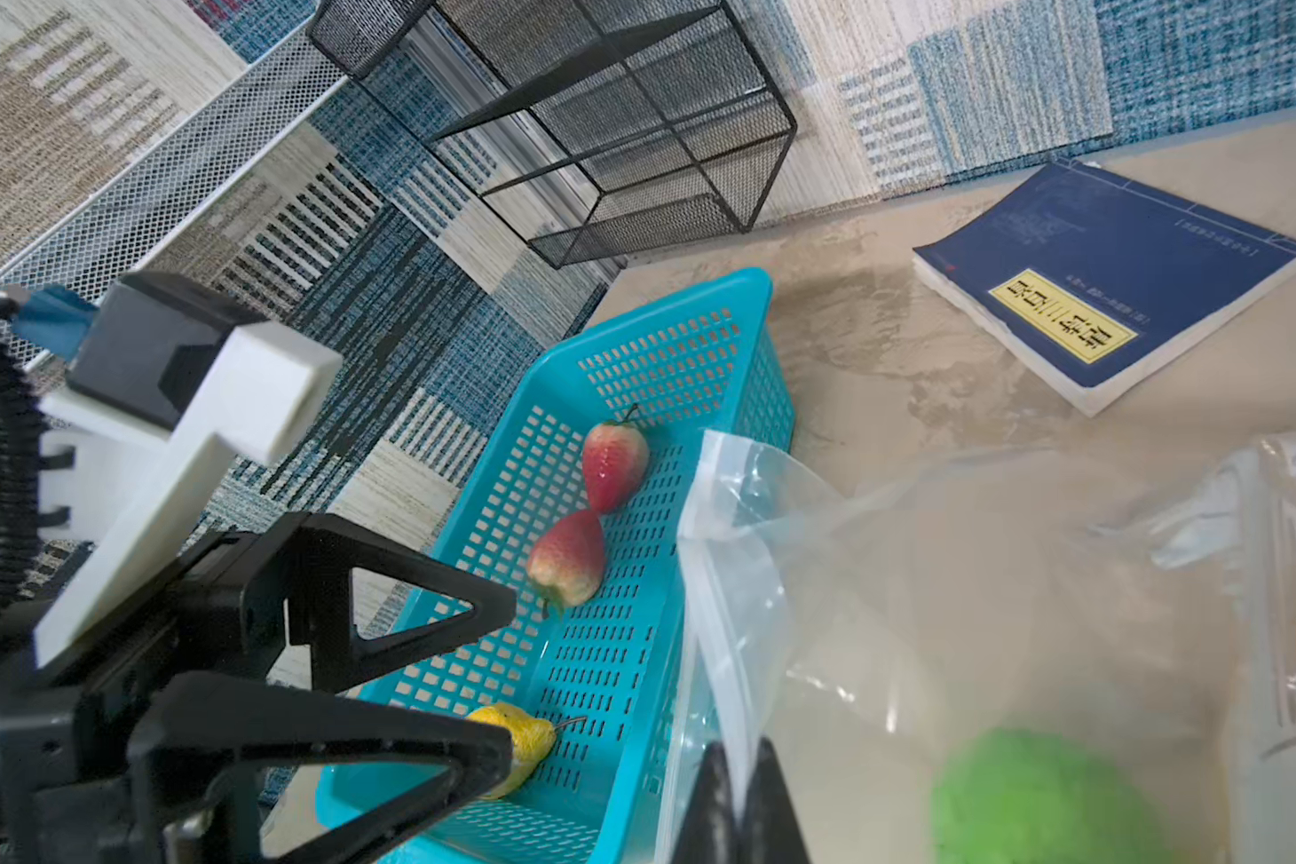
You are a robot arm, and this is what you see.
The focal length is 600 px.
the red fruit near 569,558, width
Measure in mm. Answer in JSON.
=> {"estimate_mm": 59}
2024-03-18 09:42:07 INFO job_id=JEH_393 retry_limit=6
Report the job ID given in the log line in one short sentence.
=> The job ID is JEH_393.
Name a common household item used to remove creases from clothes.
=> A clothes iron
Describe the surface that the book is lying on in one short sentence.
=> The book is lying on a beige-brown surface with a mottled, stone-like pattern.
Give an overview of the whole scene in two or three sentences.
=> A black gripper reaches over a turquoise plastic basket holding a few pieces of fruit. Beside it is a clear plastic bag with a round green shape showing through it, and a dark blue book with a yellow label lies further back. A black wire mesh rack stands behind the basket, near patchwork-patterned material in blue, beige and grey.
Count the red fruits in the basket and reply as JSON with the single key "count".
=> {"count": 2}
